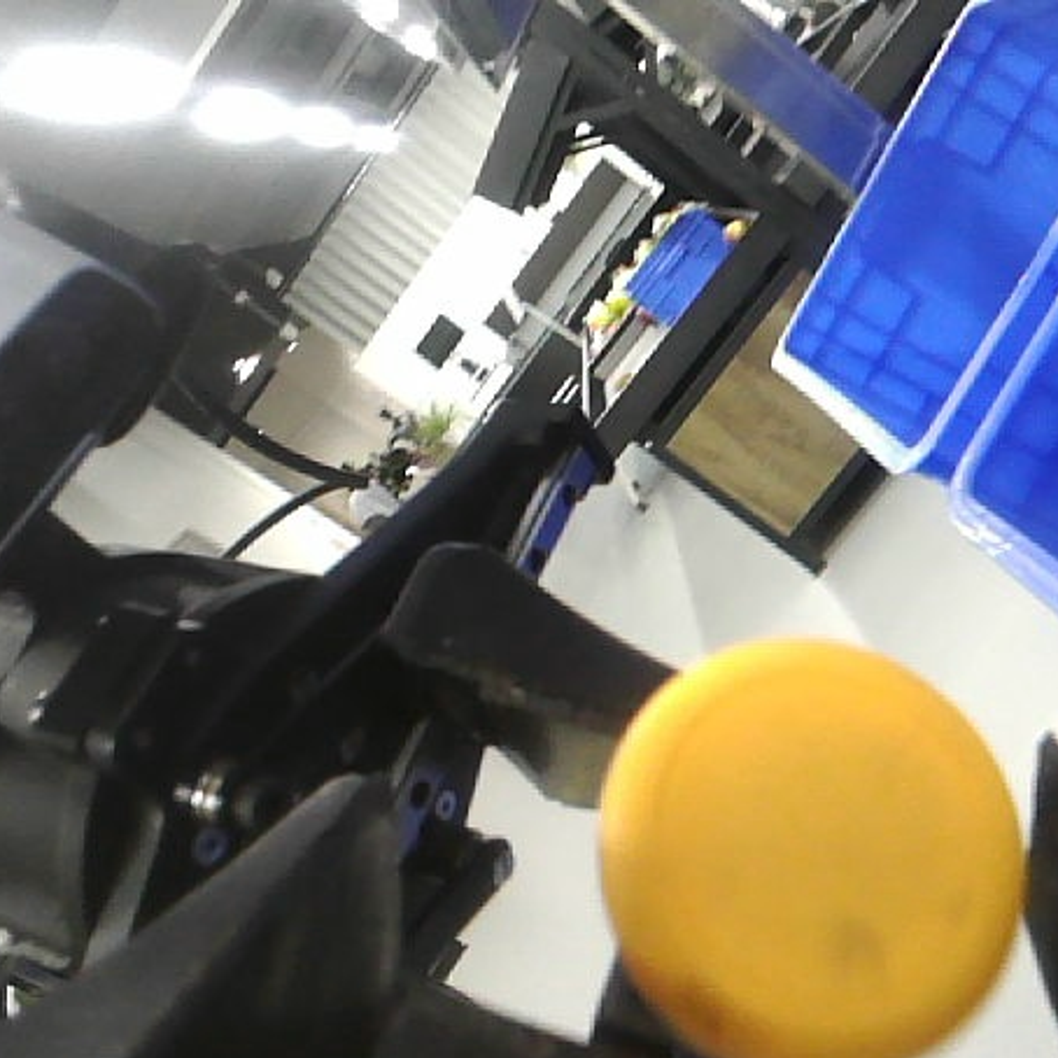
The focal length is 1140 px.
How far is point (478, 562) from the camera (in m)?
0.170
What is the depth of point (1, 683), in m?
0.171
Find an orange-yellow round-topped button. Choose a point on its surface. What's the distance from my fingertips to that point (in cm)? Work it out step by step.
Where the fingertips would meet: pixel (719, 847), depth ≈ 11.7 cm
Orange-yellow round-topped button: pixel (814, 849), depth ≈ 9.5 cm
Ahead = object depth - fingertip depth = 9.5 - 11.7 = -2.2 cm
Right of the fingertips ≈ 0.7 cm
Down from the fingertips ≈ -0.6 cm
Straight-line distance = √(ahead² + right² + down²) = √((-2.2)² + 0.7² + (-0.6)²) = 2.4 cm
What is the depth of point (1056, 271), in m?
0.539
